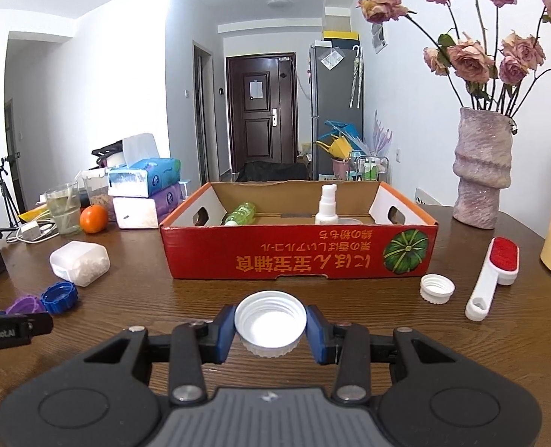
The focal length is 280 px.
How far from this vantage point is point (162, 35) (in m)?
2.197

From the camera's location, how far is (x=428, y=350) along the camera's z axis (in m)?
0.073

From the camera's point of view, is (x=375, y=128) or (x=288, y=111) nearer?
(x=375, y=128)

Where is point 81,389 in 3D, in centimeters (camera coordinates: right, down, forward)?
(-4.6, 3.8, 4.5)

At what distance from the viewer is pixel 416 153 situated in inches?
56.52

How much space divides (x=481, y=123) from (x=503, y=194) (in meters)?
0.421

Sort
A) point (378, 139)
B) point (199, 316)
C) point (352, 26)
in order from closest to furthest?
point (199, 316) → point (378, 139) → point (352, 26)

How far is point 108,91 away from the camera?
7.929 feet

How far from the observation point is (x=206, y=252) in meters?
0.312

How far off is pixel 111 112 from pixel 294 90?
2.947 metres

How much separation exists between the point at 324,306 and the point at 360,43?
3191 millimetres

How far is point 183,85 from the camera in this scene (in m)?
2.848

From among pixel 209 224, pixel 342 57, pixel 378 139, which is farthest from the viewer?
pixel 342 57

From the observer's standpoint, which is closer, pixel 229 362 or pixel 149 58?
pixel 229 362

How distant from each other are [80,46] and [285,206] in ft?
11.799

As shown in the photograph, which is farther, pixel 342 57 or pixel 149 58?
pixel 342 57

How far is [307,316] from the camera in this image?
127 millimetres

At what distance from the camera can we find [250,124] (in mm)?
4591

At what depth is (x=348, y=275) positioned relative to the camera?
0.319 meters

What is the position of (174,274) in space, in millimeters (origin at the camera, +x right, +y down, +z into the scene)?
(-127, 62, 329)

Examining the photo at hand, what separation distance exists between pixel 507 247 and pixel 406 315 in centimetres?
24.1

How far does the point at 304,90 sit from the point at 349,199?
4.371m

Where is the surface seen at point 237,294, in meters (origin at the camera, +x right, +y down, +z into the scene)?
(-0.043, 0.079, 0.301)
